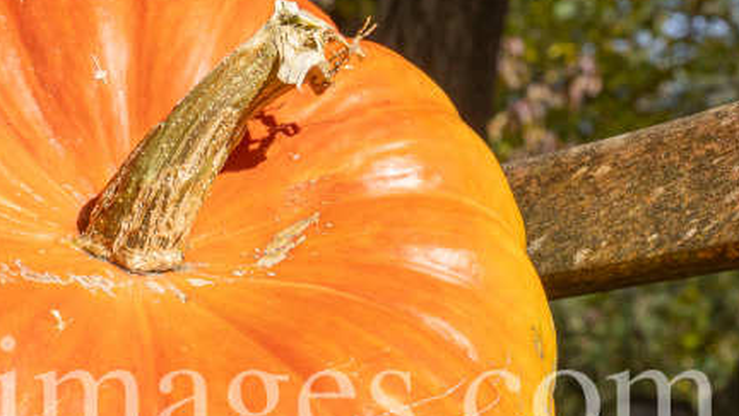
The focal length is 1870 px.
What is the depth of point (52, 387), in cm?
64.5
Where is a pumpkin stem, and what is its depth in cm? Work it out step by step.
Location: (206, 141)
Edges: (100, 257), (319, 21)
Apparent size = sqrt((319 - 100)^2 + (257 - 21)^2) = 322 px
Real size ≈ 12.4 cm
Depth = focal length * real size / apparent size = 1870 * 12.4 / 322 = 72.0 cm
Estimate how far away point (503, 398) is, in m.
0.714
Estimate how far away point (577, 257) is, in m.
0.877
